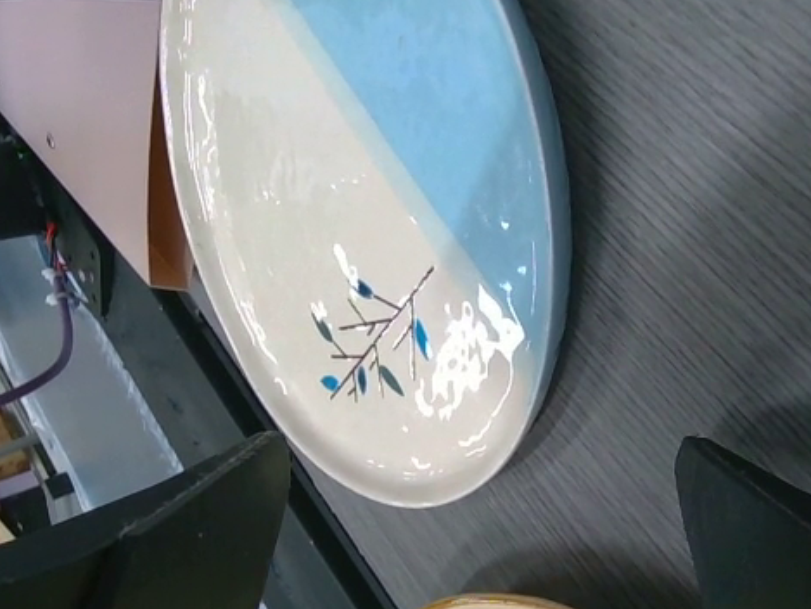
The plate located at (x=363, y=142), left or right of the fingertips, and how much in cm? Answer: left by 3.5
How far must you still advance to be level with the plate located at (x=363, y=142) in cm? Number only. Answer: 9.5
